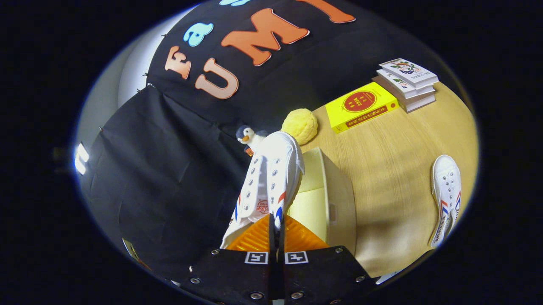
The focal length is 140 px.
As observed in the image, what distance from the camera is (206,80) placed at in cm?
69.4

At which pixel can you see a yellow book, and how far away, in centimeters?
[360,106], 39.0 centimeters

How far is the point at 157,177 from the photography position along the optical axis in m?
0.719

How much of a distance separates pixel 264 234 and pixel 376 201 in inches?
11.17

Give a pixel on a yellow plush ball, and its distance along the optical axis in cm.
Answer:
(300, 125), 49.6 cm

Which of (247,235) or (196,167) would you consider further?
(196,167)

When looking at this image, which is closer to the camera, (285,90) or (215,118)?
(285,90)

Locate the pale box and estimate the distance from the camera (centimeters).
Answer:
(335, 190), 21.2 centimeters

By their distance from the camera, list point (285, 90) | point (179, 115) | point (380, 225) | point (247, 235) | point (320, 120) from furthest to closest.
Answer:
point (179, 115), point (285, 90), point (320, 120), point (380, 225), point (247, 235)

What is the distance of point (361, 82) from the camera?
512 mm

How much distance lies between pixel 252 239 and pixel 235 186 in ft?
3.499

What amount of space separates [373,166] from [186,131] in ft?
3.969

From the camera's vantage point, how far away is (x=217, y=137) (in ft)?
3.518

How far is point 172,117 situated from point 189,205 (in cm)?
81.4

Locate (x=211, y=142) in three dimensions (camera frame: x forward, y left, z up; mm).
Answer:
(1049, 526, 149)

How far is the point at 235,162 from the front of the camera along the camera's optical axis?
3.736 ft

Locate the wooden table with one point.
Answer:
(390, 169)

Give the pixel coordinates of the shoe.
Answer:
(271, 178)

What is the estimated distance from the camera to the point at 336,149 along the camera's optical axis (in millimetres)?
431

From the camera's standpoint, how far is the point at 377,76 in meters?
0.384

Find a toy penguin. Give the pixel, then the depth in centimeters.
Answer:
(248,137), 67.5 centimeters

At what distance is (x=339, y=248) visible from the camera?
63 millimetres

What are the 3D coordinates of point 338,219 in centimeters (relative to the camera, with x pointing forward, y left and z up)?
(18.0, -9.6, -10.8)
